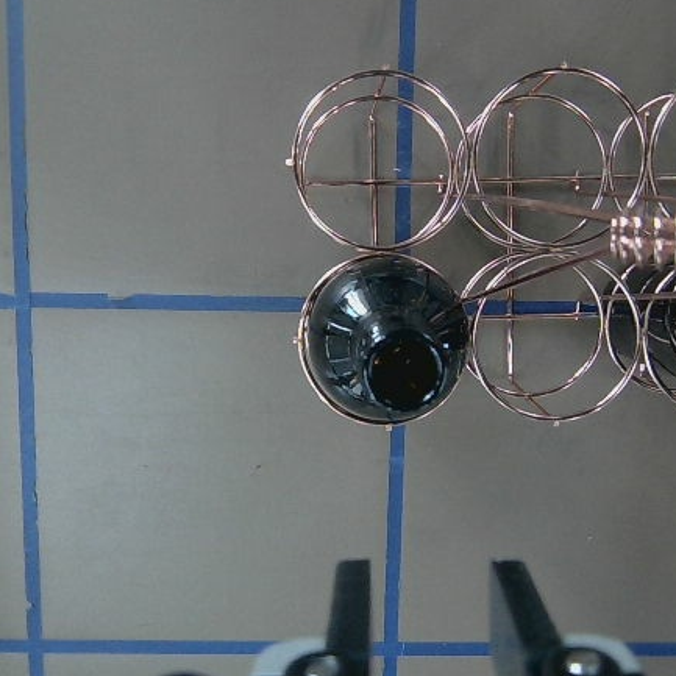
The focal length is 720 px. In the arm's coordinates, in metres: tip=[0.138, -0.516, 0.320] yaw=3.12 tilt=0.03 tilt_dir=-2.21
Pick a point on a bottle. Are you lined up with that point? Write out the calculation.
Bottle: at (384, 327)
Spot straight below the gripper: (388, 392)
Error right in the image: about -0.007 m
Error up in the image: about 0.058 m
Image right, in the arm's axes = (cos(yaw), sin(yaw)) = (cos(3.12), sin(3.12)) = (-1.000, 0.022)
Image up, in the arm's axes = (-sin(yaw), cos(yaw)) = (-0.022, -1.000)
Move = error right * image right + error up * image up = -0.007 * (-1.000, 0.022) + 0.058 * (-0.022, -1.000) = (0.006, -0.058) m
New position = tip + move = (0.138, -0.516) + (0.006, -0.058) = (0.144, -0.574) m
Length of the move = sqrt(0.006^2 + (-0.058)^2) = 0.058 m
Lined up (within 0.02 m)? 0.058 >= 0.02, so no
